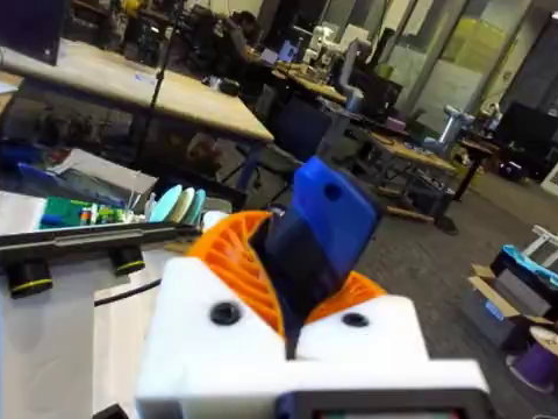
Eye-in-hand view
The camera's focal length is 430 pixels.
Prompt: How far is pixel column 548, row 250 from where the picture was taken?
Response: 350 cm

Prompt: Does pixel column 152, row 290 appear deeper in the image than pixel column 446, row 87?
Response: no

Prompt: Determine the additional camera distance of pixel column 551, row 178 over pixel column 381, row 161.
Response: 154 cm

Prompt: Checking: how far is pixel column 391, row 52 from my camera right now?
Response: 616 cm

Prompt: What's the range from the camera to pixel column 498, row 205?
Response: 667 cm

